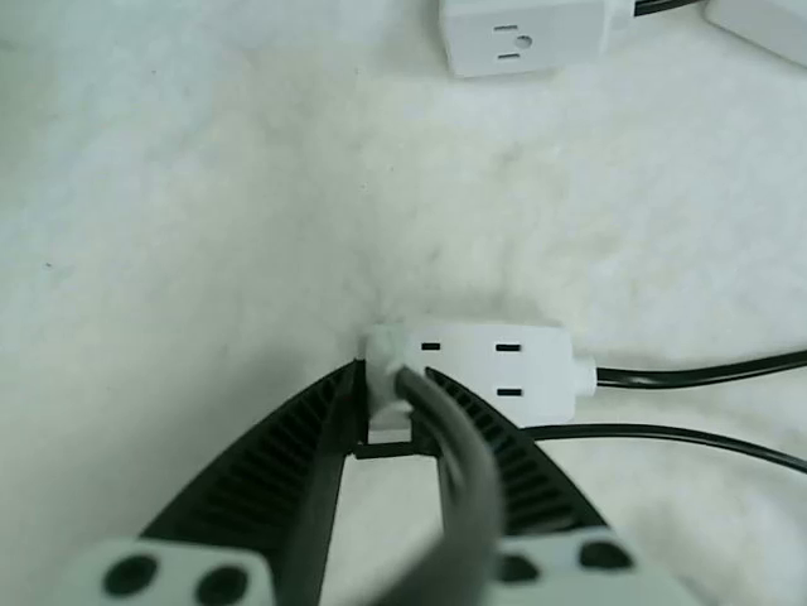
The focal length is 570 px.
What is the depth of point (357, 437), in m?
0.128
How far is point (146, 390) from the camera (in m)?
0.185
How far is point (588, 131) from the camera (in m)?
0.201
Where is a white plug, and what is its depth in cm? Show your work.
Position in the image: (494, 37)
Edge pixels: (444, 38), (609, 38)
Span in pixels = 609 - 444 = 165 px
Physical span ≈ 5.3 cm
Depth = focal length × physical span / span in pixels = 570 × 5.3 / 165 = 18.3 cm
